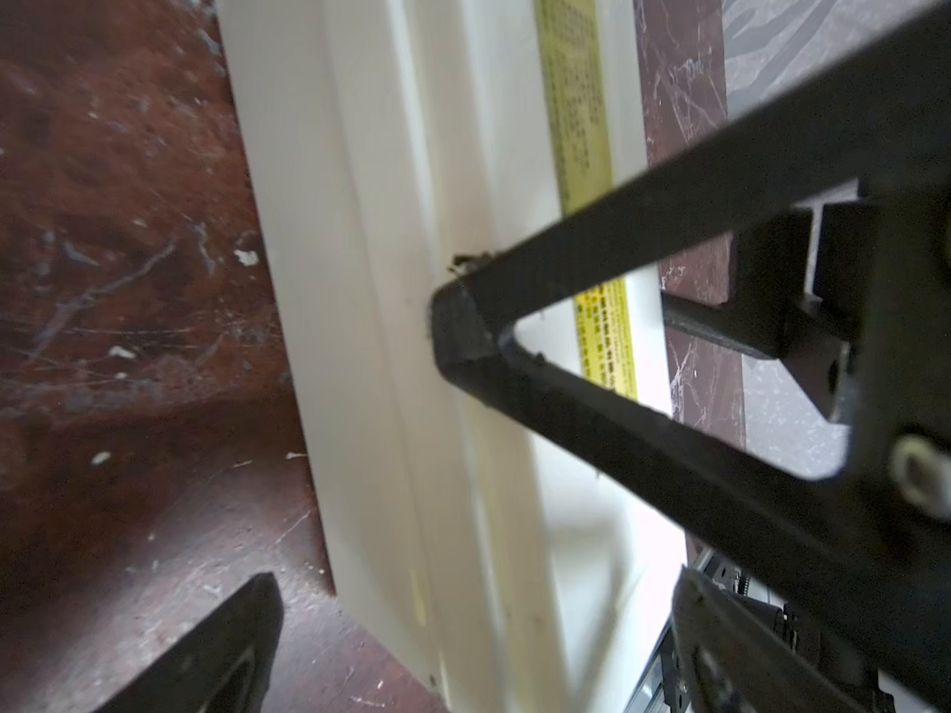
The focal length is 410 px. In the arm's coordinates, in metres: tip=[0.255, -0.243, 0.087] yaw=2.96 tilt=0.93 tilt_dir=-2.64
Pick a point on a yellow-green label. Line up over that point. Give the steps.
Yellow-green label: pixel (568, 25)
Spot straight below the gripper: (474, 592)
Error right in the picture ≈ 0.009 m
Error up in the picture ≈ 0.122 m
Picture right, in the arm's axes = (cos(yaw), sin(yaw)) = (cos(2.96), sin(2.96)) = (-0.984, 0.181)
Picture up, in the arm's axes = (-sin(yaw), cos(yaw)) = (-0.181, -0.984)
Move = error right × picture right + error up × picture up = 0.009 × (-0.984, 0.181) + 0.122 × (-0.181, -0.984) = (-0.031, -0.118) m
Target = tip + move = (0.255, -0.243) + (-0.031, -0.118) = (0.224, -0.361) m
Distance to move = √((-0.031)² + (-0.118)²) = 0.122 m
Lined up before the move (within 0.02 m)? 0.122 ≥ 0.02, so no
